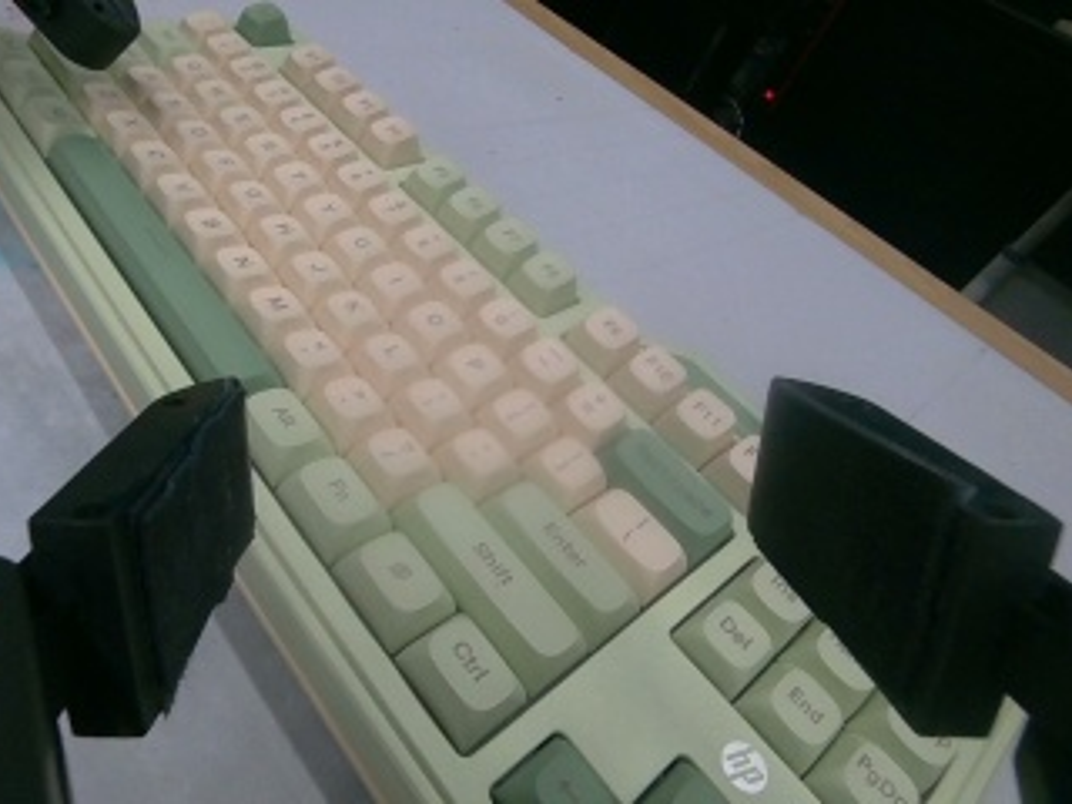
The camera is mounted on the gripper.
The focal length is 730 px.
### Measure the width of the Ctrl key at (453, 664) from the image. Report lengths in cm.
1.7

